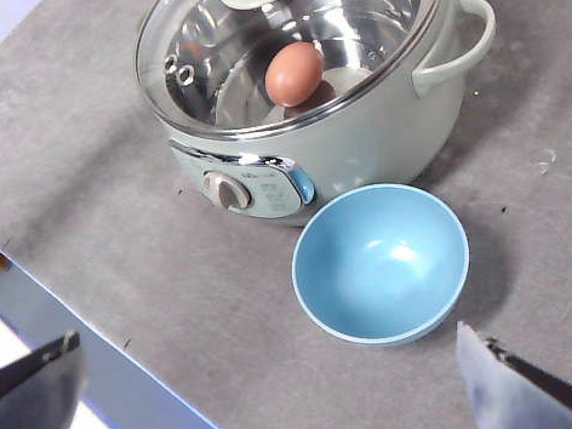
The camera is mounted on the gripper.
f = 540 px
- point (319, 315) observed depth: 38.2cm
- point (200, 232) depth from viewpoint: 50.7cm
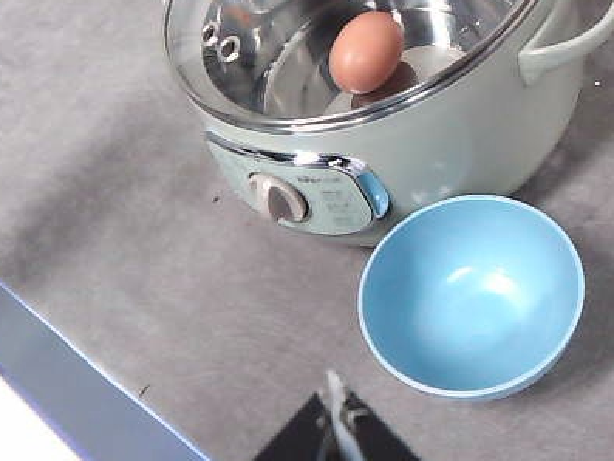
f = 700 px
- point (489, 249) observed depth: 40.8cm
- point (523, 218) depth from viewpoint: 38.1cm
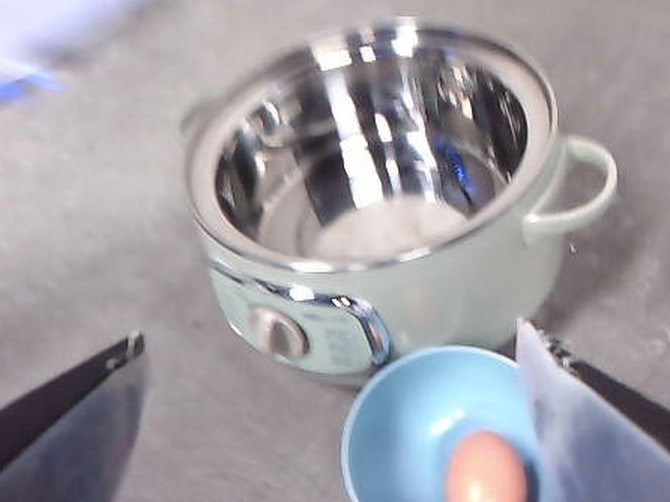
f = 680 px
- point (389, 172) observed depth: 51.3cm
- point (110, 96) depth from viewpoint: 77.7cm
